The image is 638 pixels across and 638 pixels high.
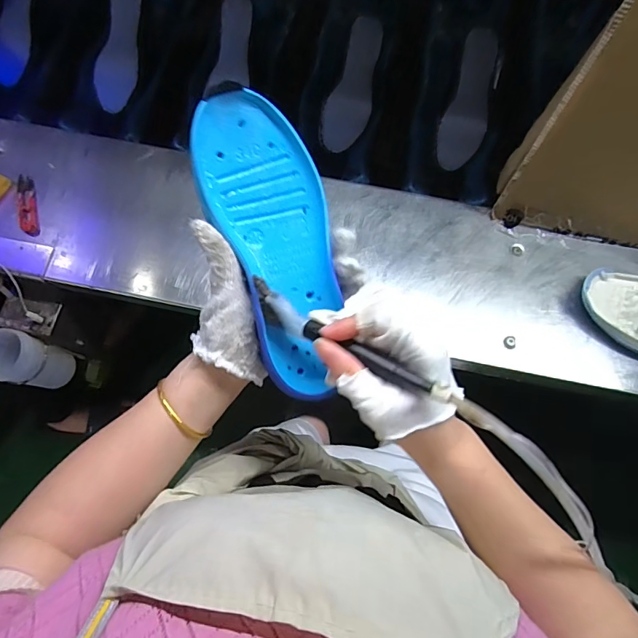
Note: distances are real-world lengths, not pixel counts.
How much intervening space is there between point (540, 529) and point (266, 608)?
19.4 centimetres

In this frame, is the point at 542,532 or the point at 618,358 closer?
the point at 542,532

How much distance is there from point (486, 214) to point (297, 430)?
18.21 inches

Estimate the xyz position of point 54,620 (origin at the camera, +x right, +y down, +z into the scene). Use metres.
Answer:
(-0.135, 0.153, 0.220)

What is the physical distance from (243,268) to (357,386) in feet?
0.415

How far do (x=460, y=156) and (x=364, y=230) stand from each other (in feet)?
0.778

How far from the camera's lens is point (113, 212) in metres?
0.649

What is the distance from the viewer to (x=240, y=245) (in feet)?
1.101

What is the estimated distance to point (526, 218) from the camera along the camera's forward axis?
2.026ft

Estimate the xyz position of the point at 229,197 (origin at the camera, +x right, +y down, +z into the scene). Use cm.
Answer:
(-6.9, -9.3, 33.0)

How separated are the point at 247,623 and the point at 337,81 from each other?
74.0 centimetres

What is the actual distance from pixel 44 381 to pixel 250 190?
1.781 ft

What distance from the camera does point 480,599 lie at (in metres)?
0.237

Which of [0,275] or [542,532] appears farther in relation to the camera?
[0,275]

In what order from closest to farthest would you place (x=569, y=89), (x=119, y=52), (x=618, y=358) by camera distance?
(x=569, y=89) → (x=618, y=358) → (x=119, y=52)

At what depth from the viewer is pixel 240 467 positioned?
41.1cm

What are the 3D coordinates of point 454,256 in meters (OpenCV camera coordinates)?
(0.192, -0.089, 0.612)

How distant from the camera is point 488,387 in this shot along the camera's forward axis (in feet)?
2.444

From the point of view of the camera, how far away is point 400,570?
0.789ft

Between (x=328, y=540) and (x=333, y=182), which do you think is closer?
(x=328, y=540)

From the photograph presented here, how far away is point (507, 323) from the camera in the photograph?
583 millimetres

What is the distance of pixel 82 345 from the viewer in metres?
0.724

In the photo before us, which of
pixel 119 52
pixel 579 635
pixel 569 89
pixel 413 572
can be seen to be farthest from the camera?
pixel 119 52
